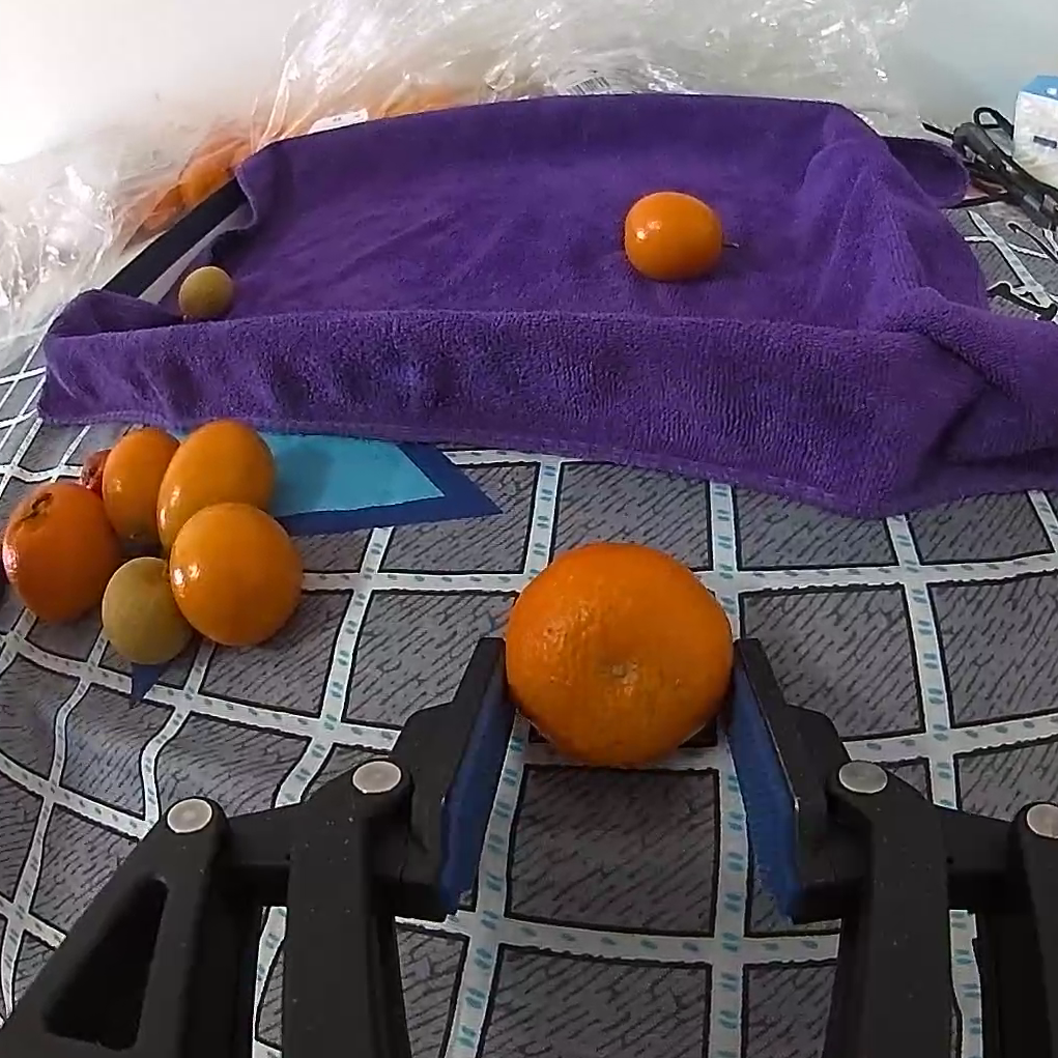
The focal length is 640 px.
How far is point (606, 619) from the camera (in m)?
0.101
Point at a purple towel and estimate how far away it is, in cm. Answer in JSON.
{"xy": [430, 273], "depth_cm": 22.9}
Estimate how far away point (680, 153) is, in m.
0.277
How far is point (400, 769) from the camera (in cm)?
7.6
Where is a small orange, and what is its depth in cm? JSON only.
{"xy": [620, 647], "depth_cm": 9.9}
